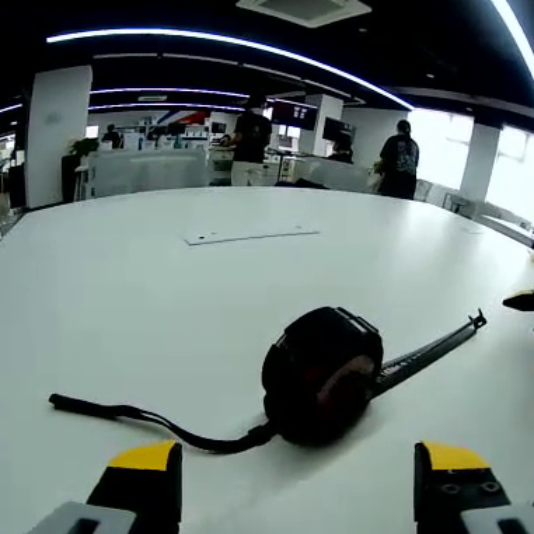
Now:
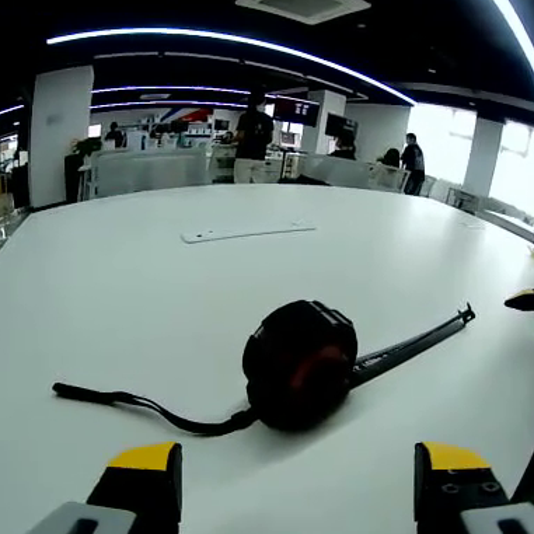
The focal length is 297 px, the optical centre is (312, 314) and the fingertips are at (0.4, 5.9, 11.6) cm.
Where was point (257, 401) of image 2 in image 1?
[275, 415]
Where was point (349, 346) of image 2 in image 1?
[376, 355]
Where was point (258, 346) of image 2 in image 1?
[281, 356]
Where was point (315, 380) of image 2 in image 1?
[339, 392]
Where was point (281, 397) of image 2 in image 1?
[302, 410]
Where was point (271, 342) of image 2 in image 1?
[295, 352]
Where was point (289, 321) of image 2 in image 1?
[314, 329]
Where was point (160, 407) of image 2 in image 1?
[169, 422]
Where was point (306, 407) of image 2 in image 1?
[328, 420]
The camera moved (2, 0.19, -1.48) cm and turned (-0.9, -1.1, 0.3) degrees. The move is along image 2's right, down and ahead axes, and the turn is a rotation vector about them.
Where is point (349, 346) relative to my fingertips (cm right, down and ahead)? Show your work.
In image 1: (376, 355)
Lens distortion: small
With the camera's turn undone = (376, 355) rotated by (0.9, 1.1, -0.3) degrees = (382, 350)
Shift in x = 382 - 349 = 33 px
Pixels from centre = 382 - 312 = 70 px
Depth = (focal length * move right - pixels from centre * move ahead) / shift = (297 * 2 - 70 * (-1.48)) / 33 = (594 - (-103.6)) / 33 = 697.6 / 33 = 21.1 cm
Right of the camera = (x - centre x) * depth / focal length = (349 - 312) * 21.1 / 297 = 2.6 cm
Down from the camera = (y - centre y) * depth / focal length = (346 - 314) * 21.1 / 297 = 2.3 cm
From the fingertips = (right, down, depth) - fingertips = (2.6, 2.3, 21.1) - (0.4, 5.9, 11.6) = (2.2, -3.6, 9.5) cm
Between the fingers? no
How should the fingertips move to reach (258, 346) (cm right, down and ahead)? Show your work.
In image 1: (281, 356)
Lens distortion: small
With the camera's turn undone = (281, 356) rotated by (0.9, 1.1, -0.3) degrees = (287, 351)
Shift in x = 287 - 258 = 29 px
Pixels from centre = 287 - 312 = -25 px
Depth = (focal length * move right - pixels from centre * move ahead) / shift = (297 * 2 - (-25) * (-1.48)) / 29 = (594 - 37) / 29 = 557 / 29 = 19.2 cm
Right of the camera = (x - centre x) * depth / focal length = (258 - 312) * 19.2 / 297 = -3.5 cm
Down from the camera = (y - centre y) * depth / focal length = (346 - 314) * 19.2 / 297 = 2.1 cm
From the fingertips = (right, down, depth) - fingertips = (-3.5, 2.1, 19.2) - (0.4, 5.9, 11.6) = (-3.9, -3.8, 7.6) cm
Between the fingers? no
